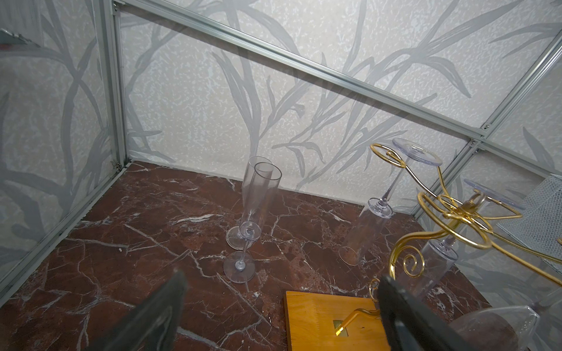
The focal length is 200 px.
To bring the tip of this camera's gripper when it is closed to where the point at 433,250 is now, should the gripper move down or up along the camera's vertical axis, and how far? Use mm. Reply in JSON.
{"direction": "down", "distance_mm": 67}

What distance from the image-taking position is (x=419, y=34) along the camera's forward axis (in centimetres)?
56.1

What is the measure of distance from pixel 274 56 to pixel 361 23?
25.3 cm

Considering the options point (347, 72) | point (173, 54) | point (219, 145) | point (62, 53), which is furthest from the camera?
point (219, 145)

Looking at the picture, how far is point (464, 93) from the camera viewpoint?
67.2 cm

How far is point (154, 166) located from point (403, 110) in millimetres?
808

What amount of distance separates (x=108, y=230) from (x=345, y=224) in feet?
2.118

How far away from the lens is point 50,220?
415mm

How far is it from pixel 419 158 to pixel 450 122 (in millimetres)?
605

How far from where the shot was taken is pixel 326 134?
2.257 feet

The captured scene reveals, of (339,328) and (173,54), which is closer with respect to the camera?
(339,328)

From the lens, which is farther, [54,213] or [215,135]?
[215,135]

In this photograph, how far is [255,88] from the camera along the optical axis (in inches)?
22.82

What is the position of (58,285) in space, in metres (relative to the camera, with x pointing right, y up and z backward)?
(-0.356, -0.166, -0.315)

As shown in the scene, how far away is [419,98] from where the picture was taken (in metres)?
0.662

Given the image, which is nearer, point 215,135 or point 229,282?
point 229,282

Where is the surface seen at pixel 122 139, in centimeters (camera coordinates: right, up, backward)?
(-45.7, 9.7, -57.0)

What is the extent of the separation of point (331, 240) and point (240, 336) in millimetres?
350

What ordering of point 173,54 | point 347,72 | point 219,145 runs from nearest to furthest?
point 173,54
point 347,72
point 219,145

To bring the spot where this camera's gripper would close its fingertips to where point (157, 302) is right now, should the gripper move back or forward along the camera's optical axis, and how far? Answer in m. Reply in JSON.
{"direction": "back", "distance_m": 0.018}

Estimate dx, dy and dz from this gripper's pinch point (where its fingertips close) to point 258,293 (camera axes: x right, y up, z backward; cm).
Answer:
(-4.4, -17.8, -31.1)

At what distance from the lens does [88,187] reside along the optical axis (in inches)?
20.08

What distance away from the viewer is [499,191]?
687mm

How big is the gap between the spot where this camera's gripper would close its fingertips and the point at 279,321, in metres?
0.353

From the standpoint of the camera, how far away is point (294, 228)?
1.933 ft

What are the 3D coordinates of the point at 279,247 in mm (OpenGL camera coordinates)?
(-3, -177, -516)

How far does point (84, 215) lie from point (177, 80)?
0.370m
